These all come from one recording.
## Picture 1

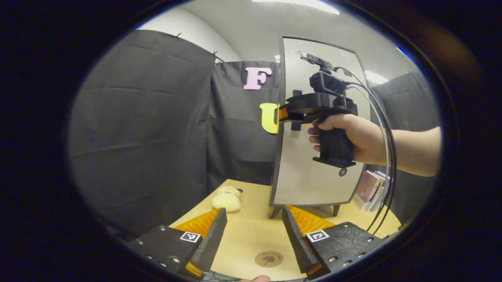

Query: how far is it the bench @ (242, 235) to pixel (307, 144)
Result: 48.4 cm.
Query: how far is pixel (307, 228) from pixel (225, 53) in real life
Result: 288.1 cm.
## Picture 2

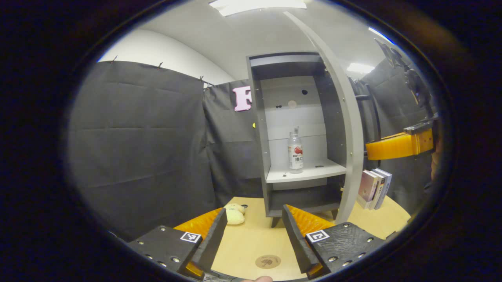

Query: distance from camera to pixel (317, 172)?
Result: 49.2 cm.
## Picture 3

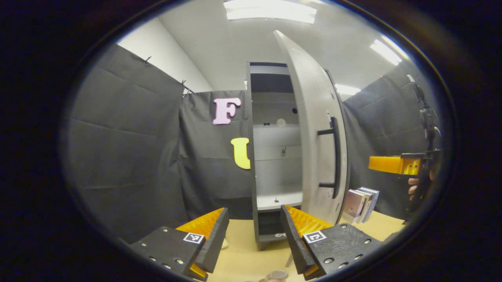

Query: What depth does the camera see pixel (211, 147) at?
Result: 105.3 cm.
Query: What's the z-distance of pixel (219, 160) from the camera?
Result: 102.9 cm.
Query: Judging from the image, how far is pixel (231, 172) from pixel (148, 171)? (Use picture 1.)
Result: 73.9 cm.
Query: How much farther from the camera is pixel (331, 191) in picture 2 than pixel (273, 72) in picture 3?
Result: 13.4 cm.
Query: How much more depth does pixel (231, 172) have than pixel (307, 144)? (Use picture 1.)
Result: 73.7 cm.
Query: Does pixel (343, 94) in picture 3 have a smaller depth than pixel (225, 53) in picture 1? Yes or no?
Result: Yes.
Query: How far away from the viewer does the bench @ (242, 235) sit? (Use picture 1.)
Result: 38.5 cm.
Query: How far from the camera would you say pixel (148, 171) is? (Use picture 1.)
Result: 64.2 cm.
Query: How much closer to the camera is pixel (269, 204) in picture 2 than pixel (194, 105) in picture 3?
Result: 61.5 cm.
